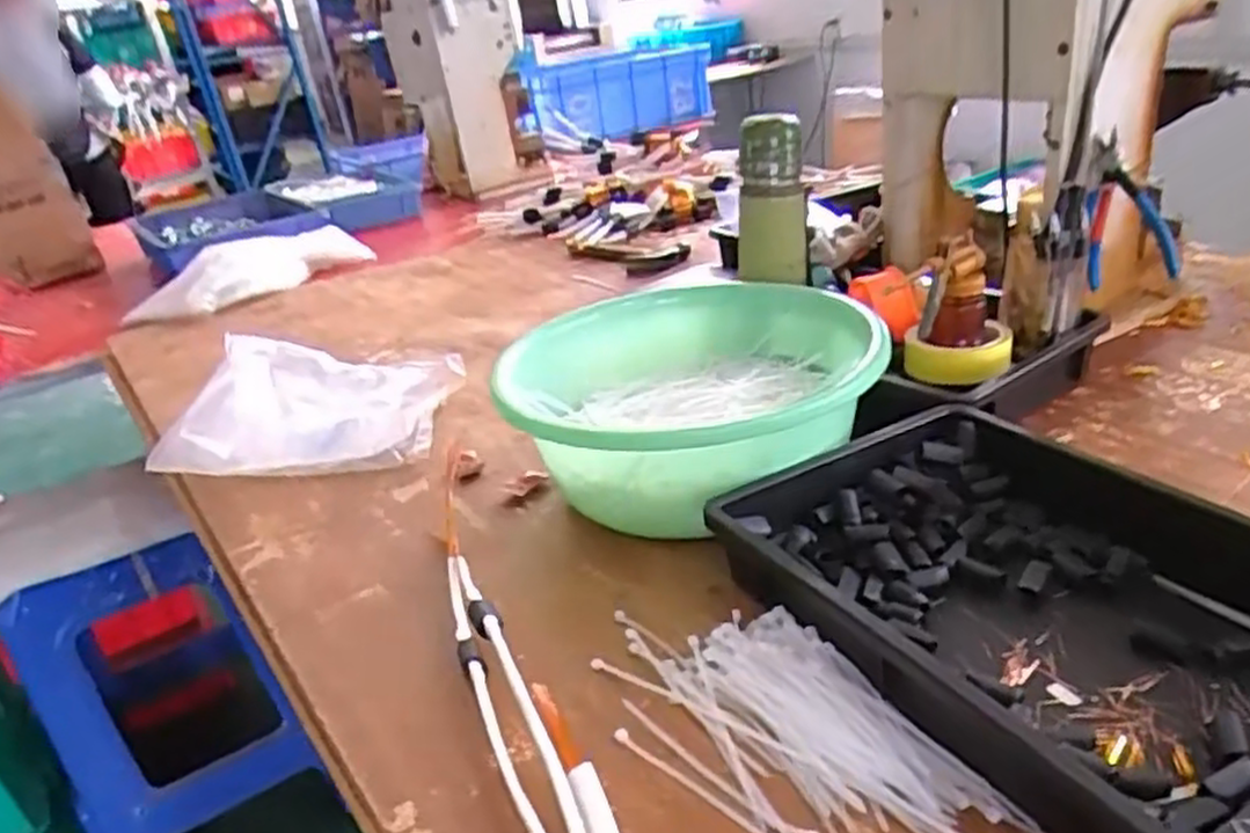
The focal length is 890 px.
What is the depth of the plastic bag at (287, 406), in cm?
88.7
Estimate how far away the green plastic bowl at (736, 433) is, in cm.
74.9
